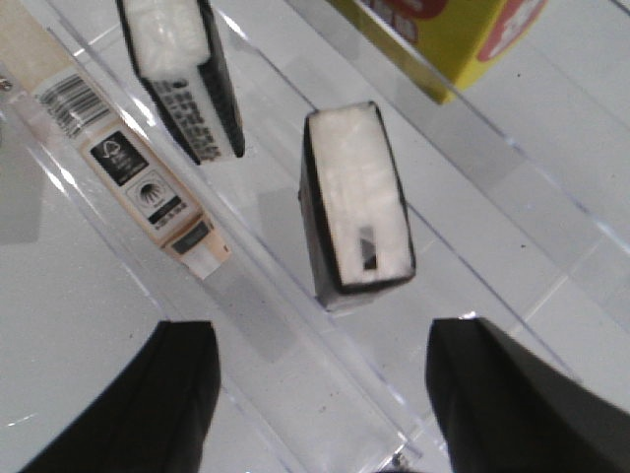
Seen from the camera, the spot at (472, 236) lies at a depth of 293 millimeters.
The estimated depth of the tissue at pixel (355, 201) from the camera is 137 millimeters.
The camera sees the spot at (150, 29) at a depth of 151 millimeters.
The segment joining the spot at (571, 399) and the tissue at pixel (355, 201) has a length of 74 millimeters.
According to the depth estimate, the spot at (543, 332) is 279 millimeters from the camera.
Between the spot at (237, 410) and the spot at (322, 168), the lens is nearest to the spot at (322, 168).
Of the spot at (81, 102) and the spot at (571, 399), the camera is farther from the spot at (81, 102).
